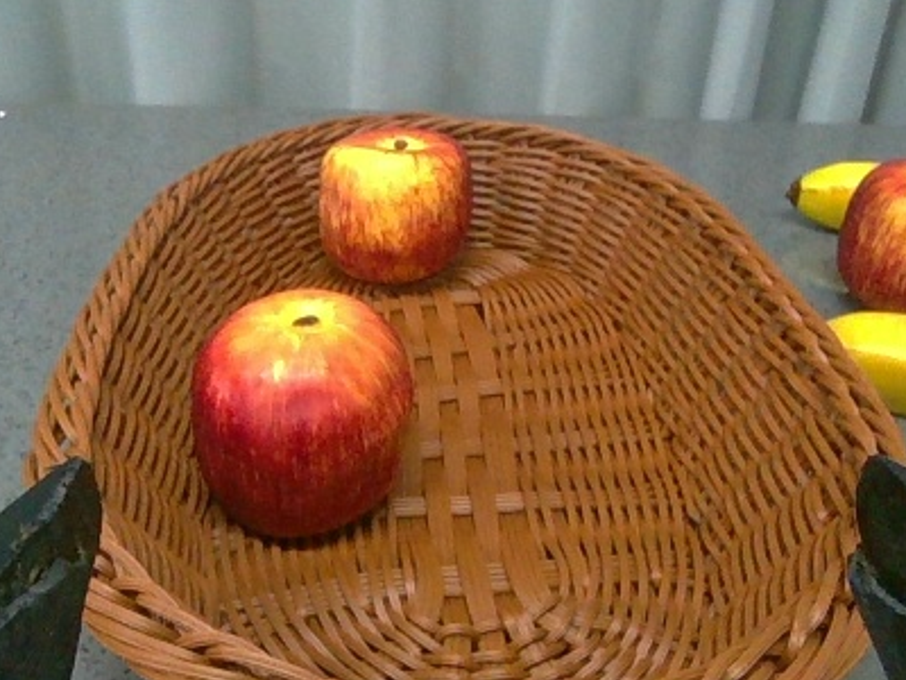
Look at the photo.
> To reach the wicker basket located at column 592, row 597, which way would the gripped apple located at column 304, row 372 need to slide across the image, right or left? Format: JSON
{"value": "right"}
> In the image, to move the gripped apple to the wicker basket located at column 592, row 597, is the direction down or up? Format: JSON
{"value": "down"}
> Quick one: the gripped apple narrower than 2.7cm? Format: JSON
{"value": false}
